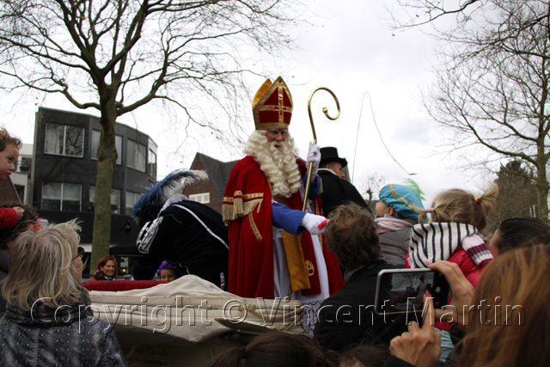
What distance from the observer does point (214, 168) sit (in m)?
33.7

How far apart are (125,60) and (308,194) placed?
30.8 feet

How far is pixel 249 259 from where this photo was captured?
3.20 metres

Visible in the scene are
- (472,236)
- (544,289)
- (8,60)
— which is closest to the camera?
(544,289)

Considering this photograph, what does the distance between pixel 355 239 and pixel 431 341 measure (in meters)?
0.76

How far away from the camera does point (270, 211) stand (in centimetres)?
321

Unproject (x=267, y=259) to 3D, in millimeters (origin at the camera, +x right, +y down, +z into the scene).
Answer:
(-49, 516, 3180)

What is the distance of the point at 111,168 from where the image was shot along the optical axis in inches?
436

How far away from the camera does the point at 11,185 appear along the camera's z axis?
2084cm

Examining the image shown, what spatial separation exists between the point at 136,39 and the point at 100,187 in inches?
141

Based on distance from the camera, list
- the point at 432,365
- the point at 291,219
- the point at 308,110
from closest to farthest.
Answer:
the point at 432,365
the point at 291,219
the point at 308,110

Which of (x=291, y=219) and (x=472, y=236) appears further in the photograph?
(x=291, y=219)

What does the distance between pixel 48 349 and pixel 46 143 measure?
26938 mm

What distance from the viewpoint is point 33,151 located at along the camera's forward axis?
84.1ft

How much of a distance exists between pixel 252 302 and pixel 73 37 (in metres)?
10.2

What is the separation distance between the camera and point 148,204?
13.9 feet

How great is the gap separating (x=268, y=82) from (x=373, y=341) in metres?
2.56

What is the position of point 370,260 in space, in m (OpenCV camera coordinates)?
(0.44, 0.35, 2.15)

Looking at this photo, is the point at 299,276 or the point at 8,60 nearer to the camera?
the point at 299,276

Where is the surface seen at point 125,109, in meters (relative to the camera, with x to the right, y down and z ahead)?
(-3.72, -1.84, 11.70)

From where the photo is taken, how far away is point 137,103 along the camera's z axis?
470 inches

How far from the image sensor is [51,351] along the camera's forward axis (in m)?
1.93

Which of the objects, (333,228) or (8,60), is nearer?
(333,228)
